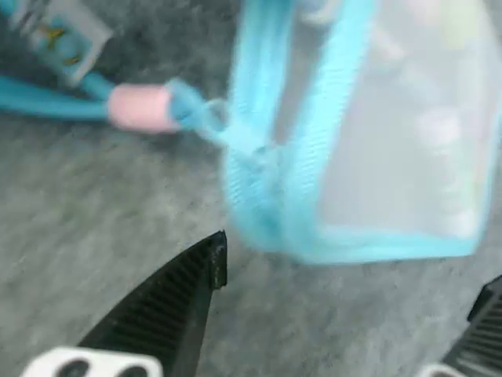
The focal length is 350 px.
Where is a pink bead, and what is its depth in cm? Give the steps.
Location: (140, 107)
Opposite edges: (108, 108), (168, 109)
Size in the image = √((168 - 108)² + (109 - 108)²) = 60 px
Actual size ≈ 2.6 cm
Depth = focal length · actual size / size in the image = 350 · 2.6 / 60 = 15.2 cm
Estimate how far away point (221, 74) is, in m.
0.17
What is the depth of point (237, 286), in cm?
17.5
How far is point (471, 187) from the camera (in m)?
0.25
